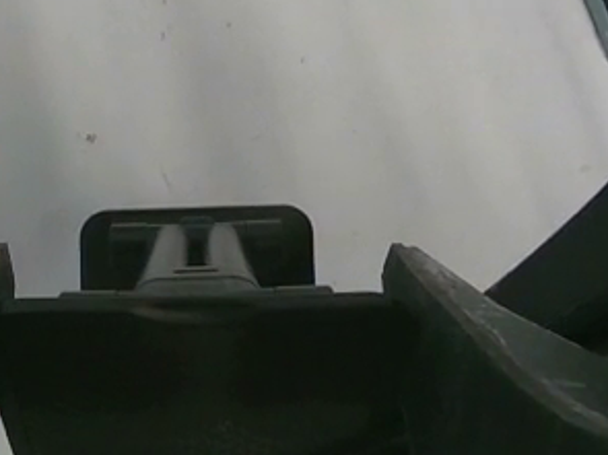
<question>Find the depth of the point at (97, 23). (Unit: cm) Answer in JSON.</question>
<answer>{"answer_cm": 33.2}</answer>
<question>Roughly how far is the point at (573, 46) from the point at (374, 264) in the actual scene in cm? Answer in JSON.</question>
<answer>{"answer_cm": 18.0}</answer>
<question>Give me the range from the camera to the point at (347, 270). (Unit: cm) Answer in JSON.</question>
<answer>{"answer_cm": 37.6}</answer>
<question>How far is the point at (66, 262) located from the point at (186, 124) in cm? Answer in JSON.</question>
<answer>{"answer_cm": 7.9}</answer>
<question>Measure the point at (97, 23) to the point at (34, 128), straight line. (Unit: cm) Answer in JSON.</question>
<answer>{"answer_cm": 5.4}</answer>
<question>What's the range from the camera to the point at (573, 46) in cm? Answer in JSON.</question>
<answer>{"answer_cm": 45.5}</answer>
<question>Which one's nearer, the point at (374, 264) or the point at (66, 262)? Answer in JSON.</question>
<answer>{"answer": "point at (66, 262)"}</answer>
